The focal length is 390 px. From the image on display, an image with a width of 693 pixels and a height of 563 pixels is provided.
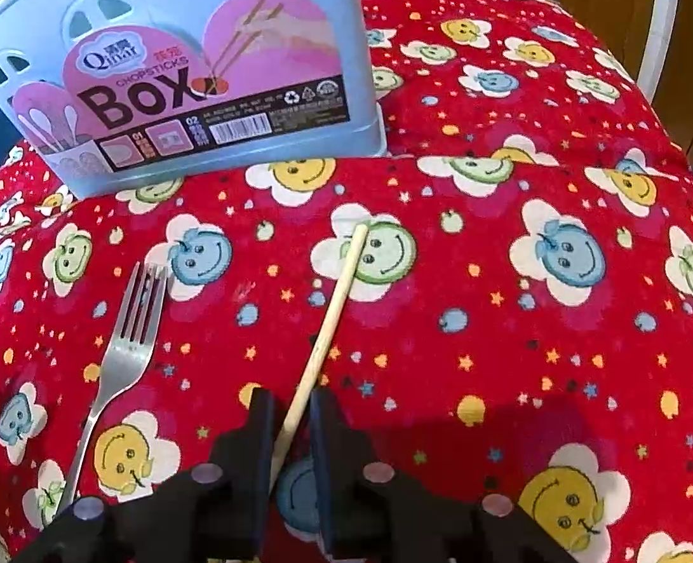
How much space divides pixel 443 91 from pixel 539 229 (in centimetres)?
12.1

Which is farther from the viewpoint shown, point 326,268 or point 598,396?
point 326,268

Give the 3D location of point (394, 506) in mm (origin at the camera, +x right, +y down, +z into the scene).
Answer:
(11, 45, 69)

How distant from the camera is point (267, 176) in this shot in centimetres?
16.3

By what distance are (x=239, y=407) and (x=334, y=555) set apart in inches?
2.70

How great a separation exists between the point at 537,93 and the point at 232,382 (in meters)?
0.229

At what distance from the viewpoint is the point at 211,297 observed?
145 mm

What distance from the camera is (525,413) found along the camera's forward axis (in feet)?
0.348

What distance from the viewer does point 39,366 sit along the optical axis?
0.139 m

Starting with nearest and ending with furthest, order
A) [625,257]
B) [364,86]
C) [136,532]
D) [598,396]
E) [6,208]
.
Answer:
1. [136,532]
2. [598,396]
3. [625,257]
4. [364,86]
5. [6,208]

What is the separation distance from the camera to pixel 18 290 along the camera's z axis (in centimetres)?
16.4

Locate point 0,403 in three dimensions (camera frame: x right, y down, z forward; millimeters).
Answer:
(-171, 60, 130)

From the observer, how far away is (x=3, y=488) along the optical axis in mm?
105

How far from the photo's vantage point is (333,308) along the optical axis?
13.3 centimetres

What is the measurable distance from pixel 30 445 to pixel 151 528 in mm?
122

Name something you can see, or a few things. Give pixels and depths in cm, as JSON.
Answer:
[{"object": "wooden chopstick", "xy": [334, 304], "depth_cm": 13.4}, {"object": "metal fork", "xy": [127, 349], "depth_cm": 13.8}]

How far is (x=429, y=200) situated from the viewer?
14.5cm
